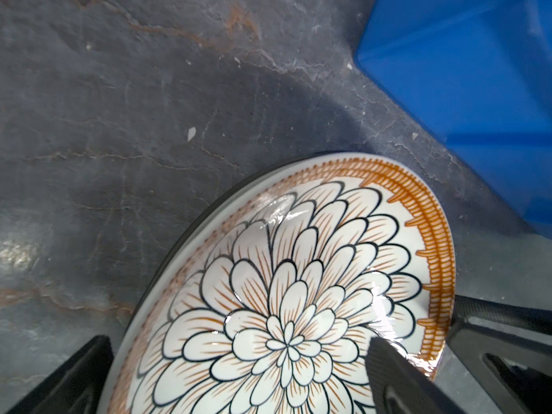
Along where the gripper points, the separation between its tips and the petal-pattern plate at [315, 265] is 2.3 in.
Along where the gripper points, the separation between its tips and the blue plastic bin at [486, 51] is 2.4 in.
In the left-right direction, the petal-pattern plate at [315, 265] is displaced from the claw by 1.8 in right.
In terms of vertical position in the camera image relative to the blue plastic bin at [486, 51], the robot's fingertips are further down.
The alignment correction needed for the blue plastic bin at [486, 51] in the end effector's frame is 4.1 in right and 3.6 in up.
